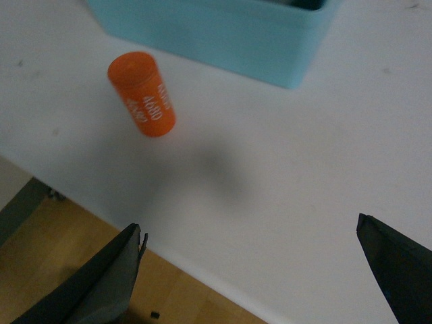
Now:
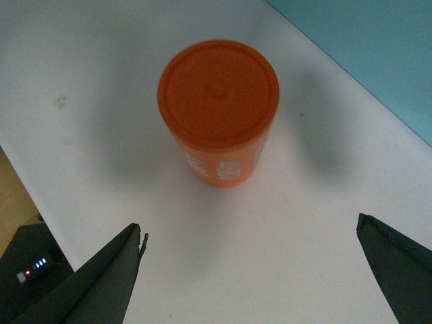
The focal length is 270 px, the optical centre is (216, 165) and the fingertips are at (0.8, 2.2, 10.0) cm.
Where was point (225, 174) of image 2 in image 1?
[152, 112]
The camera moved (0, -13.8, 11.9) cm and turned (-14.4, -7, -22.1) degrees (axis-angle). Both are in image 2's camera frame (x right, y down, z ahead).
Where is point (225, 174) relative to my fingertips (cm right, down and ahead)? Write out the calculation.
In image 1: (152, 112)
Lens distortion: small
With the camera's turn undone = (152, 112) rotated by (14.4, 7, 22.1) degrees = (221, 23)
Parallax in y = 23 - 174 = -151 px
Pixels from centre = 23 - 165 = -142 px
Depth = (focal length * move down - pixels from centre * move ahead) / parallax = (270 * (-13.8) - (-142) * 11.9) / (-151) = (-3726 - (-1689.8)) / (-151) = -2036.2 / (-151) = 13.5 cm
Right of the camera = (x - centre x) * depth / focal length = (225 - 216) * 13.5 / 270 = 0.5 cm
Down from the camera = (y - centre y) * depth / focal length = (174 - 165) * 13.5 / 270 = 0.5 cm
From the fingertips = (right, down, depth) - fingertips = (0.5, 0.5, 13.5) - (0.8, 2.2, 10.0) = (-0.3, -1.7, 3.5) cm
Would the fingertips close on that exact spot? no
